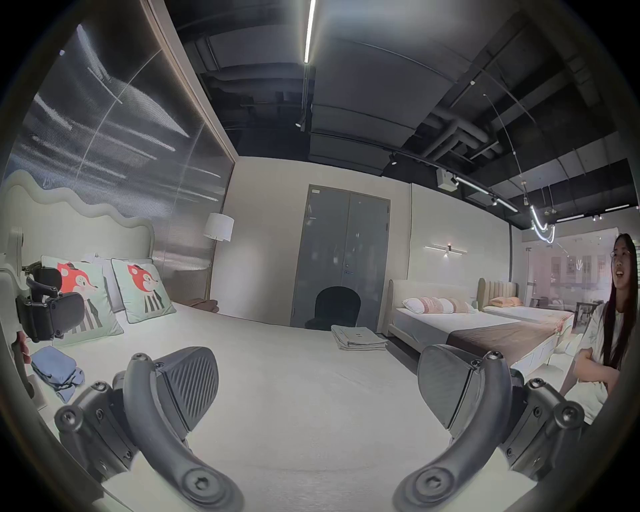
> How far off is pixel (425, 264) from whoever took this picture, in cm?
308.0cm.
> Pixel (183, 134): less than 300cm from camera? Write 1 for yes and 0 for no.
1
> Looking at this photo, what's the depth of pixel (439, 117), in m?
2.195m.
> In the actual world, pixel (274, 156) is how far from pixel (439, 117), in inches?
117.5in.
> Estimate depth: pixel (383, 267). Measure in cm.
303.2cm.
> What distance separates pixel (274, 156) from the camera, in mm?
2997mm.
